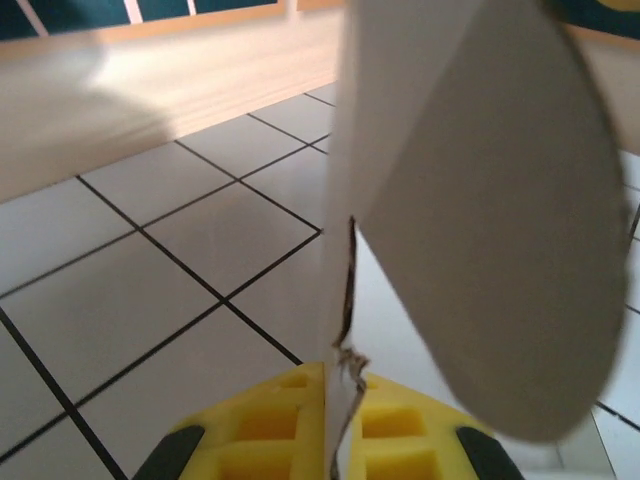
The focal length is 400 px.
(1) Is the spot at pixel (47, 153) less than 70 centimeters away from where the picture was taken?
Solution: yes
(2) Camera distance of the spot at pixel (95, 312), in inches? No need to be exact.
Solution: about 10 inches
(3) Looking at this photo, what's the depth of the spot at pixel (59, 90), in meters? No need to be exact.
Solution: about 0.30 meters
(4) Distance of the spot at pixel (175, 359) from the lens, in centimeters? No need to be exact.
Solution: about 23 centimeters
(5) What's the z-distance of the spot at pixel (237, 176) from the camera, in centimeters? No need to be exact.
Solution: about 37 centimeters
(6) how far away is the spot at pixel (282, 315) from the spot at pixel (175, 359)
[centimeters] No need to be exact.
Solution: about 7 centimeters
